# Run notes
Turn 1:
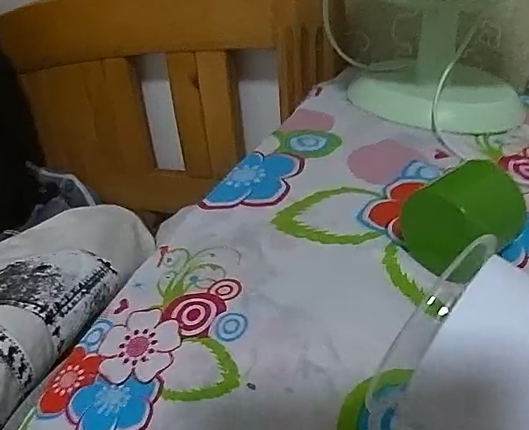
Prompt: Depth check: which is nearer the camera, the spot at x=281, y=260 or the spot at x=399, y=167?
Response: The spot at x=281, y=260

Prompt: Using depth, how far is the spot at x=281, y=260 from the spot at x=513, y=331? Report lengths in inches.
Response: Around 6.0 inches

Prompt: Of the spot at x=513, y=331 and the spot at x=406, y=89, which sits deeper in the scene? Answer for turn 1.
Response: The spot at x=406, y=89

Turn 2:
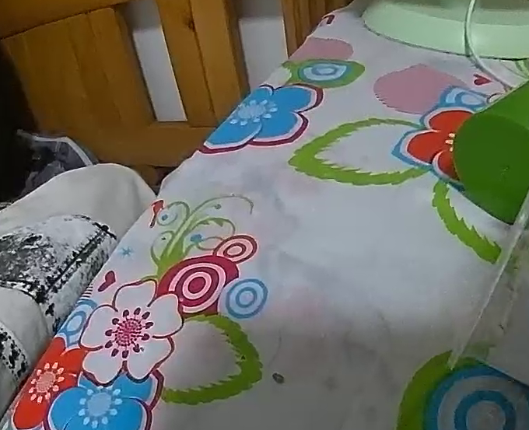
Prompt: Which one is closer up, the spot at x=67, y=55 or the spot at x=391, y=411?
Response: The spot at x=391, y=411

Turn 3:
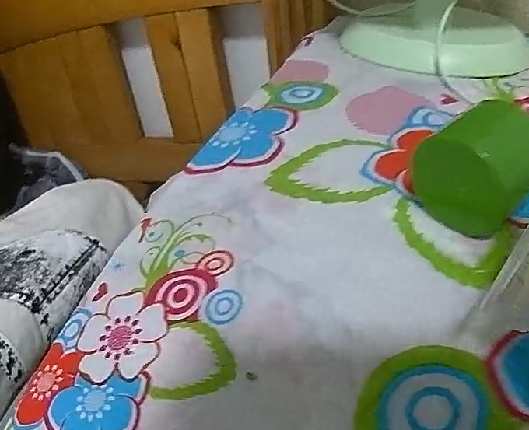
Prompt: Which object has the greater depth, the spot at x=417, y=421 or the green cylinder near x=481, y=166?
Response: The green cylinder near x=481, y=166

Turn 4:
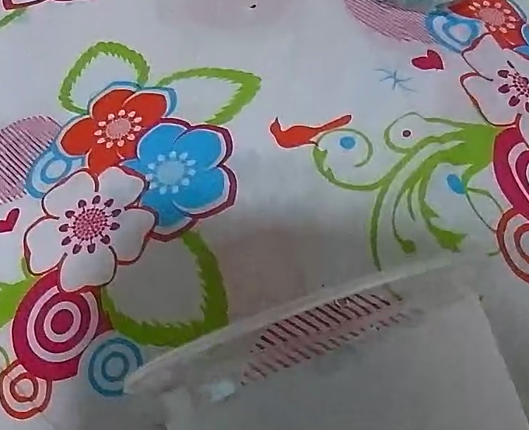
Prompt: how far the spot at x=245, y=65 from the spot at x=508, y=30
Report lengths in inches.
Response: Around 6.1 inches

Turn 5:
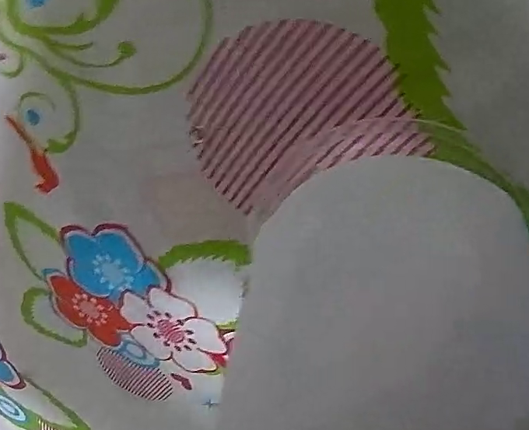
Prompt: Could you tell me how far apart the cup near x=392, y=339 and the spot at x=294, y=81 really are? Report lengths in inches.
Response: Around 2.6 inches

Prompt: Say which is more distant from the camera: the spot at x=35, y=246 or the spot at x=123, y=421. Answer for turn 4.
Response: The spot at x=35, y=246

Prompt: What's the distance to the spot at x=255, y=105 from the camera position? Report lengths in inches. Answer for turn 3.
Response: Around 13.3 inches

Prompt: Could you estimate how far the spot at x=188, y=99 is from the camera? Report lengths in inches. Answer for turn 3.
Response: Around 25.2 inches

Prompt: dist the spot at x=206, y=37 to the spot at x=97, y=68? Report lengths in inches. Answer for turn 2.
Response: Around 7.7 inches

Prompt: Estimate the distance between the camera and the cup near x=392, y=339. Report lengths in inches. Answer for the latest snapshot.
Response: Around 2.6 inches

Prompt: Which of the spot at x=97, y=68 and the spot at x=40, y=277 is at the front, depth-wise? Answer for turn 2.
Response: The spot at x=40, y=277

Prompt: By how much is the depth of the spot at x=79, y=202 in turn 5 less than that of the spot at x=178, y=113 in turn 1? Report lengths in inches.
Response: 20.7 inches

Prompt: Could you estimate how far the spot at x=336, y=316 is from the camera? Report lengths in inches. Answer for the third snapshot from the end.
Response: Around 7.1 inches

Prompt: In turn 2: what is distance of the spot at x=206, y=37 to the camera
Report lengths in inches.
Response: Around 22.4 inches

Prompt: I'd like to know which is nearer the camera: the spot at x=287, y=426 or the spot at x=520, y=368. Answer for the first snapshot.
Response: The spot at x=520, y=368

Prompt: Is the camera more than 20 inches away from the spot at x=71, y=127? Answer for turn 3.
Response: Yes

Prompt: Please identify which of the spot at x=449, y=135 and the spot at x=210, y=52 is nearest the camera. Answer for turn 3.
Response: The spot at x=449, y=135

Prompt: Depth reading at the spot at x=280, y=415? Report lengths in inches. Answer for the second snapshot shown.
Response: Around 5.3 inches

